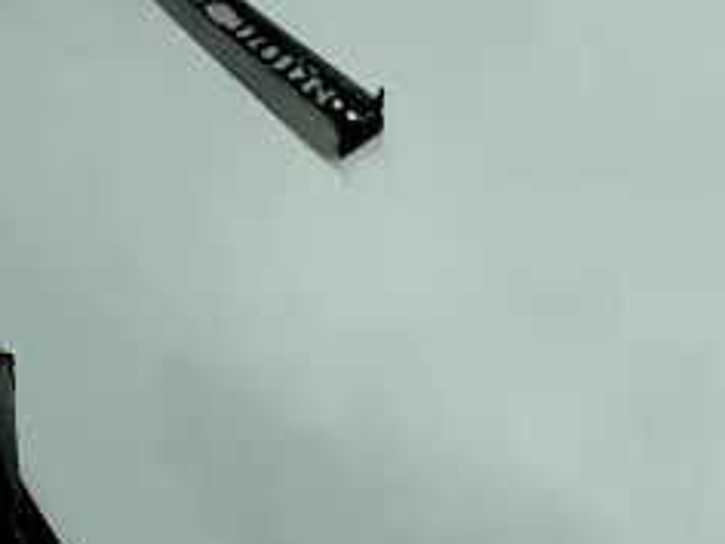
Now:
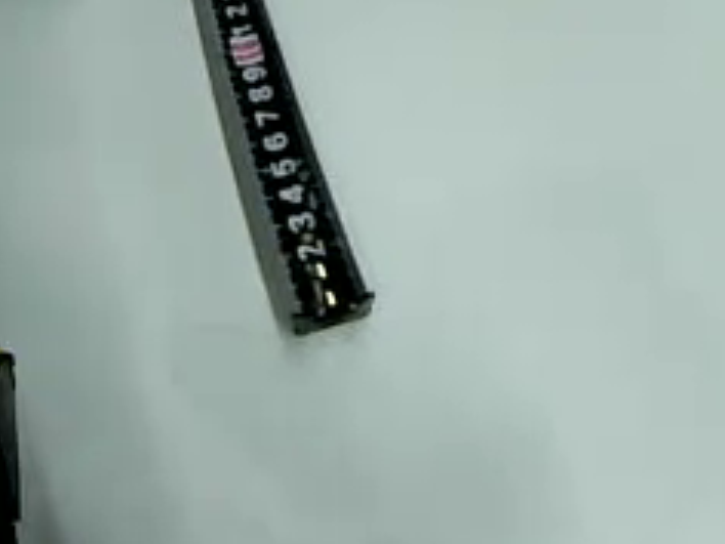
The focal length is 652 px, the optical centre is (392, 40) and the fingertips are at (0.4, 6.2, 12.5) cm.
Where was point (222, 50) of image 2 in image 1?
[204, 21]
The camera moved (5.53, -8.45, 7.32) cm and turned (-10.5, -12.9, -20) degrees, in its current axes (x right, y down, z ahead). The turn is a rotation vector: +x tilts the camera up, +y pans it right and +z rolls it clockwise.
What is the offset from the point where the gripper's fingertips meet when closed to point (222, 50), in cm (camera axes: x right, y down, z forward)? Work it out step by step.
Match in image 1: (204, 21)
Lens distortion: small
Without the rotation = (204, 21) rotated by (10.5, 12.9, 20) degrees = (388, -134)
Disparity in y = -134 − 50 = -184 px
Pixels from centre = -134 − 40 = -174 px
Depth = (focal length × move down − pixels from centre × move ahead) ÷ disparity = (652 × (-8.45) − (-174) × 7.32) ÷ (-184) = (-5509.4 − (-1273.68)) ÷ (-184) = -4235.72 ÷ (-184) = 23.0 cm
Right of the camera = (x − centre x) × depth ÷ focal length = (222 − 392) × 23.0 ÷ 652 = -6.0 cm
Down from the camera = (y − centre y) × depth ÷ focal length = (50 − 40) × 23.0 ÷ 652 = 0.4 cm
From the fingertips = (right, down, depth) − fingertips = (-6.0, 0.4, 23.0) − (0.4, 6.2, 12.5) = (-6.4, -5.8, 10.5) cm
Is that point where the fingertips would close? no
